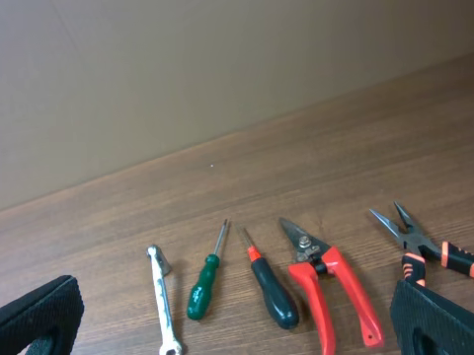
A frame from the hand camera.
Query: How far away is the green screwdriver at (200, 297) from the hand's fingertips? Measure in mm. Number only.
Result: 222
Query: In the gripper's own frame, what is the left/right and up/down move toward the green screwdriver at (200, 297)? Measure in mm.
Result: left: 34, down: 157
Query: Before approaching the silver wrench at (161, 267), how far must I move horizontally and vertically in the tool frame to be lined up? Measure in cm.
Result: left: 8.4, down: 16.8
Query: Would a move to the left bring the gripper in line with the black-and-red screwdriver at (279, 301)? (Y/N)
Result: N.
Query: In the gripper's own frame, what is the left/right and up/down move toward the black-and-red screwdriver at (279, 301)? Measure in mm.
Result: right: 36, down: 135
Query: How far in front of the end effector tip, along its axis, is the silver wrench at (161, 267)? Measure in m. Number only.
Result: 0.208
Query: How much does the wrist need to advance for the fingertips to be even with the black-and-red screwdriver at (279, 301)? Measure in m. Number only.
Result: 0.128
